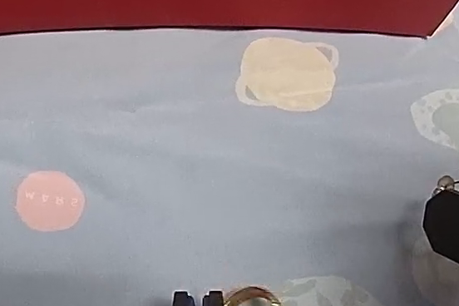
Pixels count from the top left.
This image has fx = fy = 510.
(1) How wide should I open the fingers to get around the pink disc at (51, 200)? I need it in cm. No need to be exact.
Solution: 2
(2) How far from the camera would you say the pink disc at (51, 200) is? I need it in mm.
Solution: 142
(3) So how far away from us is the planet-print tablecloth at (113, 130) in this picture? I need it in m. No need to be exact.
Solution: 0.16
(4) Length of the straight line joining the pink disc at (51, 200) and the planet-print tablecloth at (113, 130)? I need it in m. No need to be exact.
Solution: 0.03
